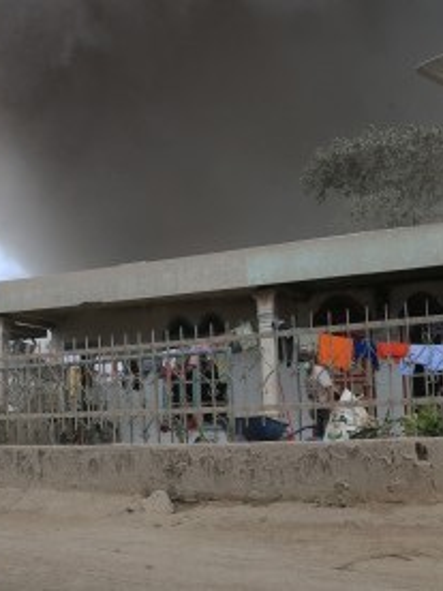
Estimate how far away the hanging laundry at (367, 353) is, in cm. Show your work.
Endpoints: (365, 336), (373, 369)
True size ≈ 29.4 cm
Apparent size = √((373 − 365)² + (369 − 336)²) = 34 px
Focal length ≈ 950 px
Distance from the camera = focal length × true size ÷ apparent size = 950 × 29.4 ÷ 34 = 821.5 cm
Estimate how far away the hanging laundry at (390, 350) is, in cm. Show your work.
Endpoints: (376, 349), (408, 351)
True size ≈ 28.5 cm
Apparent size = √((408 − 376)² + (351 − 349)²) = 32 px
Distance from the camera = focal length × true size ÷ apparent size = 950 × 28.5 ÷ 32 = 846.1 cm
